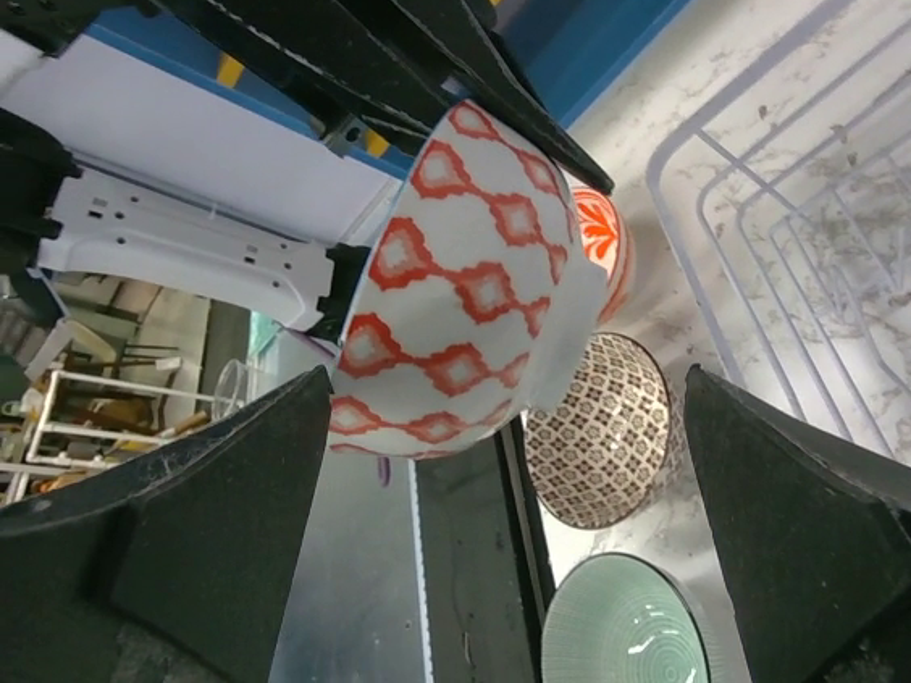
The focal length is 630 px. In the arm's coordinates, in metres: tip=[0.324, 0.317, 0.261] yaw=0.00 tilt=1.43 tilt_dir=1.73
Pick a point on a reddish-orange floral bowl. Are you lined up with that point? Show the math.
Reddish-orange floral bowl: at (604, 231)
Going straight down, the gripper lands at: (889, 506)
Offset right in the image ≈ -0.112 m
Offset up in the image ≈ 0.188 m
Image right, in the arm's axes = (cos(yaw), sin(yaw)) = (cos(0.00), sin(0.00)) = (1.000, 0.000)
Image up, in the arm's axes = (-sin(yaw), cos(yaw)) = (0.000, 1.000)
Move = offset right × image right + offset up × image up = -0.112 × (1.000, 0.000) + 0.188 × (0.000, 1.000) = (-0.112, 0.188) m
Target = tip + move = (0.324, 0.317) + (-0.112, 0.188) = (0.212, 0.505) m
Length of the move = √((-0.112)² + 0.188²) = 0.219 m
Lined up (within 0.02 m)? 0.219 ≥ 0.02, so no
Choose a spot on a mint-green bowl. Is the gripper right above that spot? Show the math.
Mint-green bowl: at (622, 625)
Going straight down, the gripper lands at: (889, 506)
Offset right in the image ≈ -0.152 m
Offset up in the image ≈ -0.048 m
Image right, in the arm's axes = (cos(yaw), sin(yaw)) = (cos(0.00), sin(0.00)) = (1.000, 0.000)
Image up, in the arm's axes = (-sin(yaw), cos(yaw)) = (0.000, 1.000)
Move = offset right × image right + offset up × image up = -0.152 × (1.000, 0.000) + (-0.048) × (0.000, 1.000) = (-0.152, -0.048) m
Target = tip + move = (0.324, 0.317) + (-0.152, -0.048) = (0.172, 0.269) m
Length of the move = √((-0.152)² + (-0.048)²) = 0.159 m
Lined up (within 0.02 m)? 0.159 ≥ 0.02, so no
